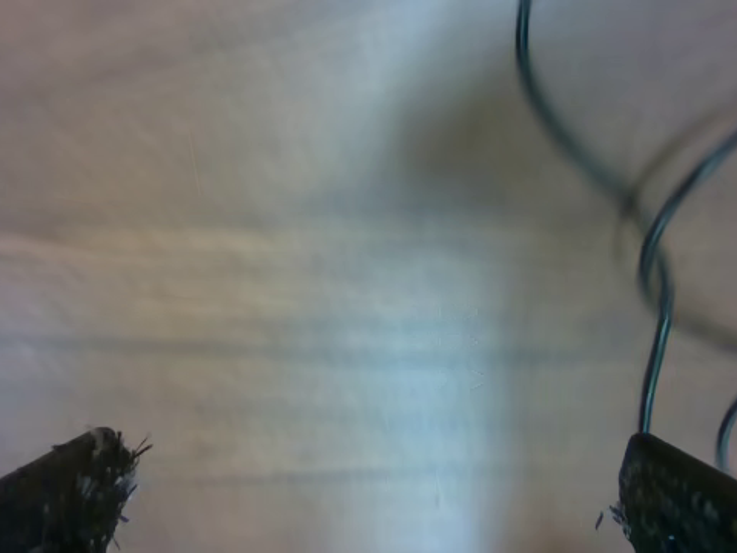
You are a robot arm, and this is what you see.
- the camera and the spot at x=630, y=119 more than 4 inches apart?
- Yes.
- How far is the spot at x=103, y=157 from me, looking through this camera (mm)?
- ~280 millimeters.
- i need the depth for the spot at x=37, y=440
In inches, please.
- ~15.4 inches.
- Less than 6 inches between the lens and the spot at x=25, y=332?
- No.
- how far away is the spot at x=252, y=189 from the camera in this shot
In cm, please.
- ~27.1 centimeters.
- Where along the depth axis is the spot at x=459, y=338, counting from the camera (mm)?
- ~283 millimeters.
